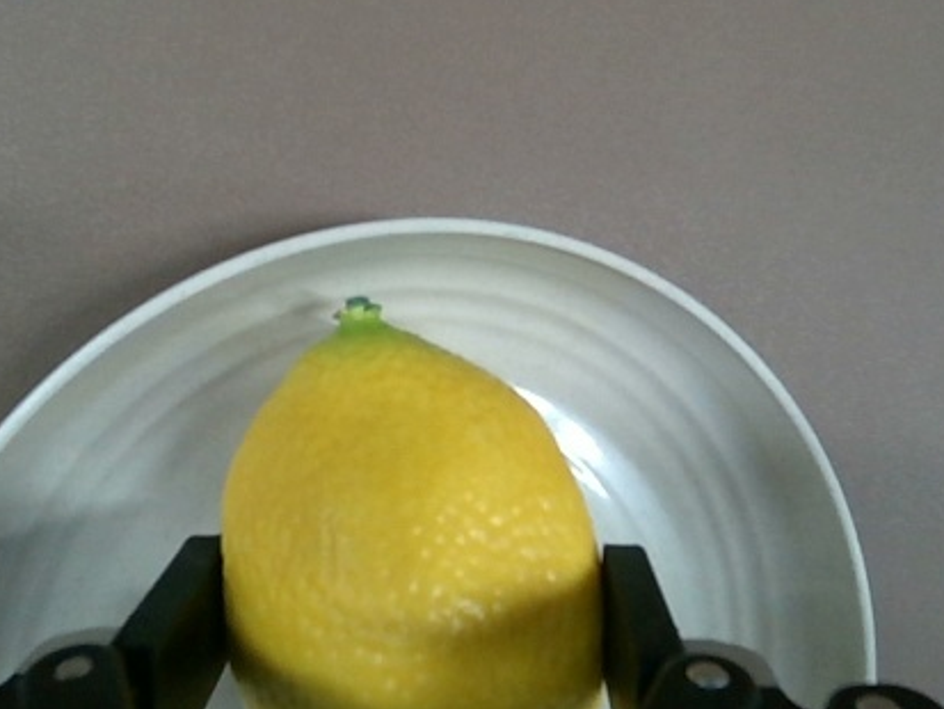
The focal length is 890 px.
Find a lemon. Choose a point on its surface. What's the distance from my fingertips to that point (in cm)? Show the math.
Where the fingertips would meet: at (415, 605), depth ≈ 16.4 cm
Lemon: at (412, 561), depth ≈ 12.4 cm
Forward = object depth − fingertip depth = 12.4 − 16.4 = -4.0 cm
Right of the fingertips ≈ 0.2 cm
Down from the fingertips ≈ -2.2 cm
Straight-line distance = √(forward² + right² + down²) = √((-4.0)² + 0.2² + (-2.2)²) = 4.6 cm
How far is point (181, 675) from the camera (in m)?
0.130
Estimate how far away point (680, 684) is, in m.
0.110
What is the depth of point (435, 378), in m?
0.144
